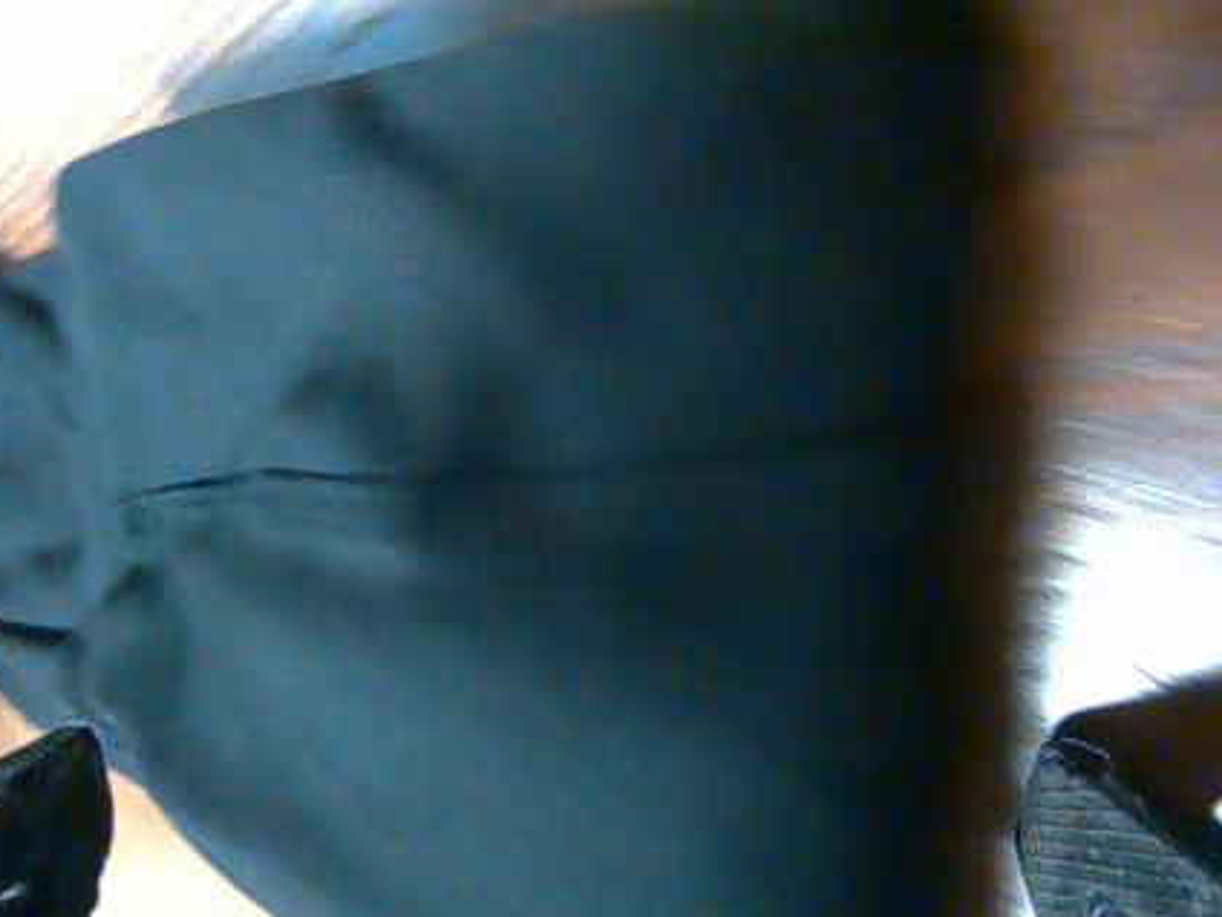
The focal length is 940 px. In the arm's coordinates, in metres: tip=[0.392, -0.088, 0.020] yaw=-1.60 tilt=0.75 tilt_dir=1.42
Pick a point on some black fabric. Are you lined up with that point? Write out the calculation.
Black fabric: at (589, 454)
Going straight down, the gripper lands at: (666, 742)
Offset right in the picture ~ -0.016 m
Offset up in the picture ~ 0.030 m
Picture right, in the arm's axes = (cos(yaw), sin(yaw)) = (cos(-1.60), sin(-1.60)) = (-0.029, -1.000)
Picture up, in the arm's axes = (-sin(yaw), cos(yaw)) = (1.000, -0.029)
Move = offset right * picture right + offset up * picture up = -0.016 * (-0.029, -1.000) + 0.030 * (1.000, -0.029) = (0.030, 0.015) m
Target = tip + move = (0.392, -0.088) + (0.030, 0.015) = (0.422, -0.073) m
Length of the move = sqrt(0.030**2 + 0.015**2) = 0.034 m
Lined up (within 0.02 m)? 0.034 >= 0.02, so no
